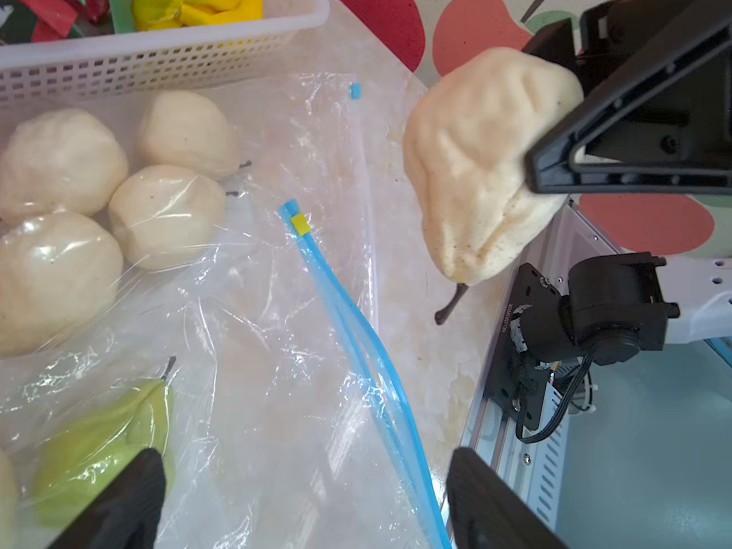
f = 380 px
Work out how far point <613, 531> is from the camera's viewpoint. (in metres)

Depth: 0.482 m.

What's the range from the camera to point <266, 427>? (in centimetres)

About 30.7 cm from the camera.

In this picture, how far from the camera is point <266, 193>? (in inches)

Around 14.9 in.

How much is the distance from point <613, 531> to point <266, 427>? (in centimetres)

The distance is about 41.1 cm.

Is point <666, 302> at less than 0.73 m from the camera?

Yep

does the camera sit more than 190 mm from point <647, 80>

Nope

